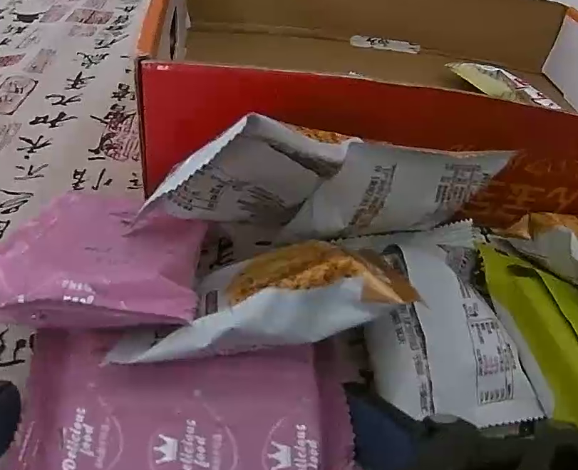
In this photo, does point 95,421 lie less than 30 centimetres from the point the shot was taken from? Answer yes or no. yes
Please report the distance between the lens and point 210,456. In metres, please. around 0.124 metres
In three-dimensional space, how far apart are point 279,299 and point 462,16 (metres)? around 0.346 metres
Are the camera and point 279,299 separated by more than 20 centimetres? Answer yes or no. no
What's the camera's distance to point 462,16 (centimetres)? around 38.1 centimetres
